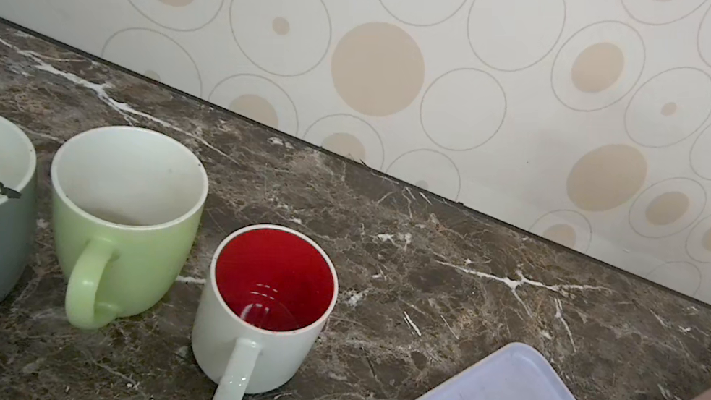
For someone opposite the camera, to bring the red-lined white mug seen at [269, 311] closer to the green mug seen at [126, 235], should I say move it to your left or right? right
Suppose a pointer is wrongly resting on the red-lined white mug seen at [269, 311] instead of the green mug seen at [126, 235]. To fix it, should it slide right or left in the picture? left
